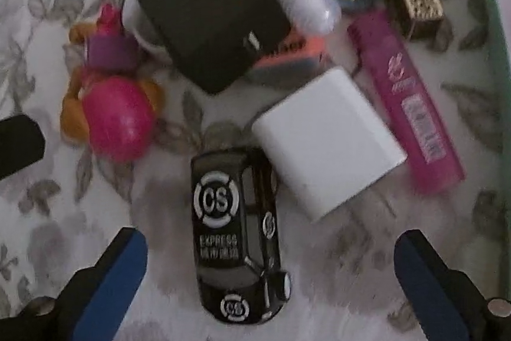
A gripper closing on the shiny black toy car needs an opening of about three centimetres.
